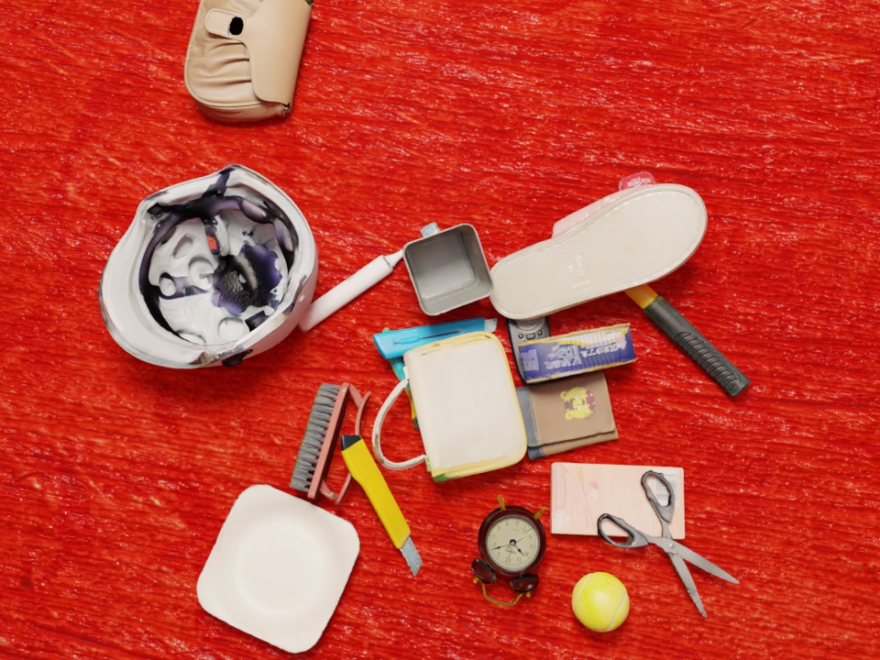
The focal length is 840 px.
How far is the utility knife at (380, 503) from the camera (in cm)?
100.0
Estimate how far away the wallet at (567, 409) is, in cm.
102.5
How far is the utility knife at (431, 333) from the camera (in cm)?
104.9
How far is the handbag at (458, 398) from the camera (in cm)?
100.7
